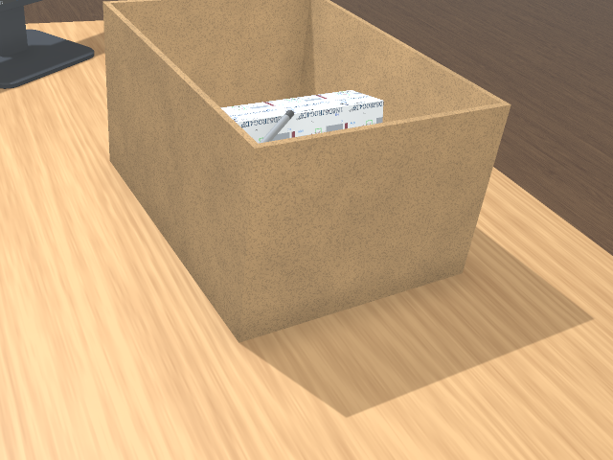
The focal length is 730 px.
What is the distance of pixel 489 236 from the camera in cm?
95.0

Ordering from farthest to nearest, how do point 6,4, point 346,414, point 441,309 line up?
1. point 6,4
2. point 441,309
3. point 346,414

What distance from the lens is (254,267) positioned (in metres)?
0.684

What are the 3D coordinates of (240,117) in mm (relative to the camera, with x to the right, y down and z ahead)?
(-70, -120, 770)

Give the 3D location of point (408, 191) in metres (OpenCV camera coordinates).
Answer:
(0.104, -0.040, 0.741)

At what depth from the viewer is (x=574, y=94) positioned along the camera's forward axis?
3.926 metres

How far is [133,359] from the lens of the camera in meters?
0.694

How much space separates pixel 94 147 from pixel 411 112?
0.454m

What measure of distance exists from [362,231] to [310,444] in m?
0.219

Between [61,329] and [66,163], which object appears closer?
[61,329]

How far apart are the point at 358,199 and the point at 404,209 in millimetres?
68

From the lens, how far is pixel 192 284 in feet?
2.622

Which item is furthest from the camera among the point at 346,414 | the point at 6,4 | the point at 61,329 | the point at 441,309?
the point at 6,4

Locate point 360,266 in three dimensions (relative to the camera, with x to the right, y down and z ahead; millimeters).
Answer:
(57, 39, 766)

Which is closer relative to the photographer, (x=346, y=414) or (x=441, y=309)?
(x=346, y=414)

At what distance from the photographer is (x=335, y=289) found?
0.765 metres

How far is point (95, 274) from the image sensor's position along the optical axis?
0.794 m

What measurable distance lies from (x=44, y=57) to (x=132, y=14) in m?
0.425

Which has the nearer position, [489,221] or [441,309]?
[441,309]

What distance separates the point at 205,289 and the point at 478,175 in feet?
1.051

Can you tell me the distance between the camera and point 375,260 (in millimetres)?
773

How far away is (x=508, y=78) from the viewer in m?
4.022

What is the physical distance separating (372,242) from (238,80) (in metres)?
0.395
